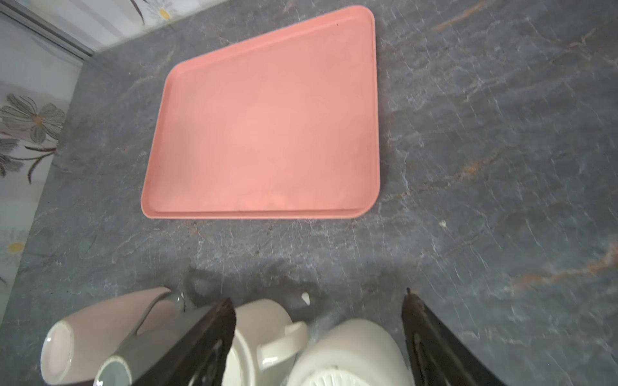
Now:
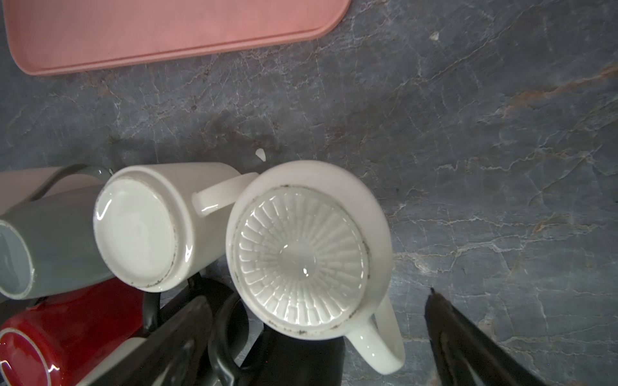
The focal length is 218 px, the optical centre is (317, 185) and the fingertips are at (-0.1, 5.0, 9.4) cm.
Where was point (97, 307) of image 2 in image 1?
out of view
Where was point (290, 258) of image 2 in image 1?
out of view
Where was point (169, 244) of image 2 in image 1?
out of view
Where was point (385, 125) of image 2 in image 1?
[410, 287]
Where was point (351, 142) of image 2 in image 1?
[382, 299]
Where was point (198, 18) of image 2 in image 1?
[270, 192]
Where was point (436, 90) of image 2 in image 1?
[449, 264]
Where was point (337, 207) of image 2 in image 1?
out of view
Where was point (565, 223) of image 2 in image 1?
out of view
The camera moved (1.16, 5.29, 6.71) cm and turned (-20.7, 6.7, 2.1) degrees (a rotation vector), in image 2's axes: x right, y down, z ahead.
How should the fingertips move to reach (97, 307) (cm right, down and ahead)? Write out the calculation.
Same point in image 1: out of view, so can't triangulate
Estimated depth ≈ 21.1 cm
Right of the camera ≈ -21.3 cm
Down from the camera ≈ 11.1 cm
Offset = (right, down, depth) − fingertips = (-21.3, 11.1, 21.1) − (-0.1, 5.0, 9.4) = (-21.2, 6.1, 11.7) cm
Between the fingers? no
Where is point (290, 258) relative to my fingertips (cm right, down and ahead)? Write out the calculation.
Same point in image 1: out of view, so can't triangulate
Estimated depth ≈ 10.3 cm
Right of the camera ≈ -1.3 cm
Down from the camera ≈ 3.2 cm
Offset = (right, down, depth) − fingertips = (-1.3, 3.2, 10.3) − (-0.1, 5.0, 9.4) = (-1.2, -1.8, 0.9) cm
Between the fingers? no
